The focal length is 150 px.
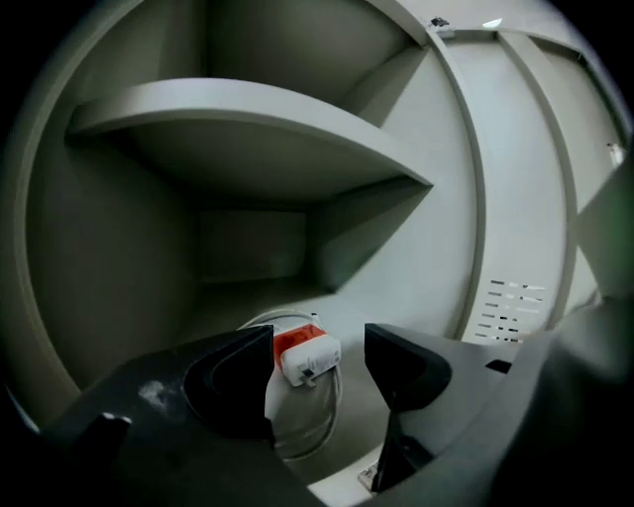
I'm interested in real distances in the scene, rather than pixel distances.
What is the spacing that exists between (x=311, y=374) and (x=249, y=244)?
349mm

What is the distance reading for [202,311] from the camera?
20.9 cm

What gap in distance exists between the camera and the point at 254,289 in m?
0.33

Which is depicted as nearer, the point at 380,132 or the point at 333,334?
the point at 380,132

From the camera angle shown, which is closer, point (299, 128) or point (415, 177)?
point (299, 128)

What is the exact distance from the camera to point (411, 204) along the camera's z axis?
0.16m

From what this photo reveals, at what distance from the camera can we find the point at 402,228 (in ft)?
0.58

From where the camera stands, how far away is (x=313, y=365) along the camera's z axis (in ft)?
0.36

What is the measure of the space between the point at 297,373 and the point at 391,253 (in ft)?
0.58

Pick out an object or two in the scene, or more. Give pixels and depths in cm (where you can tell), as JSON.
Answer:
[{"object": "shelf", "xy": [247, 108]}, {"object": "adapter", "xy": [306, 354], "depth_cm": 11.3}]

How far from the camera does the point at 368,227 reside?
23.0 cm

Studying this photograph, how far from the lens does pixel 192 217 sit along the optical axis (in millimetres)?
278

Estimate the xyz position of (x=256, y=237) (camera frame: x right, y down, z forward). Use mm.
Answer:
(-171, -43, 383)

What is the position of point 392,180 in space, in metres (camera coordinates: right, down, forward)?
(0.099, -0.099, 0.180)

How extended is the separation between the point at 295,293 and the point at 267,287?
3.03 inches

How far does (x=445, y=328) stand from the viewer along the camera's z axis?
125 mm

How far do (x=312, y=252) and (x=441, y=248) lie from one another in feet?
1.02

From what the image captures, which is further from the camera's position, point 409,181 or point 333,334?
point 333,334
